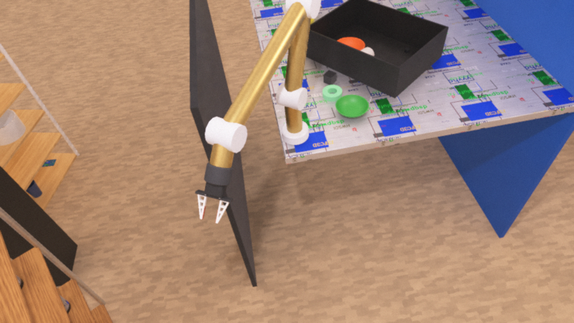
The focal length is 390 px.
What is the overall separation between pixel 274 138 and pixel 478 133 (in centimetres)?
110.5

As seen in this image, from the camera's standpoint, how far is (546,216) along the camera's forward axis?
6.104 ft

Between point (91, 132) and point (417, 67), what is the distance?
2091 mm

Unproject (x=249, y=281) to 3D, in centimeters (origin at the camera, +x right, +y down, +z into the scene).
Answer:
(-17.0, 54.2, 176.8)

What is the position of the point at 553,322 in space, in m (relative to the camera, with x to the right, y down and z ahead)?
(1.058, 0.641, 1.550)

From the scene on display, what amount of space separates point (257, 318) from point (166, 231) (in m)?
0.67

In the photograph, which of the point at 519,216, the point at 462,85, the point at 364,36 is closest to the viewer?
the point at 462,85

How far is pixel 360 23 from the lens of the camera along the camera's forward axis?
1.60 metres

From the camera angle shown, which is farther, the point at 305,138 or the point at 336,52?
the point at 336,52

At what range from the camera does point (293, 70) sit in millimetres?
1047

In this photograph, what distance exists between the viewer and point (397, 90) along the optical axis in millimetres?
1285

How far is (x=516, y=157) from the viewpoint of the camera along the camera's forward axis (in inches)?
62.09

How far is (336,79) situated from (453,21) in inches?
23.94

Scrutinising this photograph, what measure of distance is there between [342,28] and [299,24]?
68.2 centimetres

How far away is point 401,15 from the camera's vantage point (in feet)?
4.72

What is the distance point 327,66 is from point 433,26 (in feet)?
1.29

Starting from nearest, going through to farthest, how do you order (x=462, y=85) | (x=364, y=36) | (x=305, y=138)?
(x=305, y=138) → (x=462, y=85) → (x=364, y=36)

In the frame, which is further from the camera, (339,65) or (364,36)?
(364,36)

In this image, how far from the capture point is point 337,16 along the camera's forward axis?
1.51m

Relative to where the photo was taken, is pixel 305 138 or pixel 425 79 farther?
pixel 425 79

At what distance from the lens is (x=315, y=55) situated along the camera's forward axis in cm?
145.7

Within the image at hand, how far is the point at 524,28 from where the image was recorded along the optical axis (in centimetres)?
139.9

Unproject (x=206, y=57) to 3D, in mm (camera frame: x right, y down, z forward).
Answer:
(-282, -366, 1370)
